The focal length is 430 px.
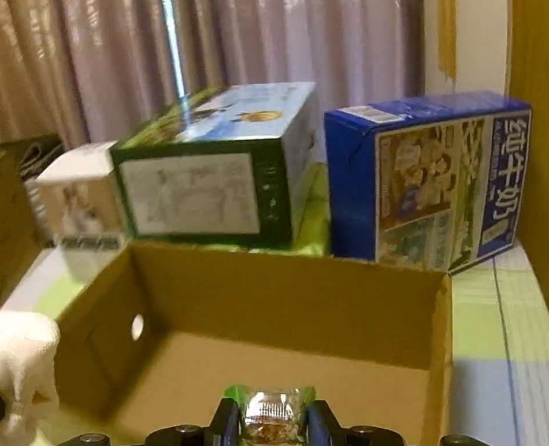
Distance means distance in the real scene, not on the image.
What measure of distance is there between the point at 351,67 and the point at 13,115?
4.774 feet

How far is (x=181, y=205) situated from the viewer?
1.570 feet

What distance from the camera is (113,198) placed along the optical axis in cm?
53.3

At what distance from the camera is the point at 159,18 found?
4.393 feet

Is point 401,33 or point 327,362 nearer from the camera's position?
point 327,362

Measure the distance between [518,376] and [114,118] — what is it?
158.5 cm

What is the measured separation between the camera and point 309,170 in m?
0.573

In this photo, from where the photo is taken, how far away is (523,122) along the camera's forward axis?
505 mm

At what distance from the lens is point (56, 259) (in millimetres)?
705

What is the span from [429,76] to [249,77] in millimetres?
585

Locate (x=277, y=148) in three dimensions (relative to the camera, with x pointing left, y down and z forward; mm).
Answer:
(-3, -74, 423)

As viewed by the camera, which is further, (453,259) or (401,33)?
(401,33)

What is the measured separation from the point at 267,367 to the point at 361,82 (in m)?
1.194

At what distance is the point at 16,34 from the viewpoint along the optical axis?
4.828 feet

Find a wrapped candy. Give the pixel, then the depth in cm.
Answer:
(273, 416), 11.5 cm

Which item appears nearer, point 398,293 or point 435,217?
point 398,293

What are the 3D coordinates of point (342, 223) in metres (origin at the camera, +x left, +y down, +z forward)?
(-0.081, 0.000, 0.512)

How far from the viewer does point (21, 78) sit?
1.573 m
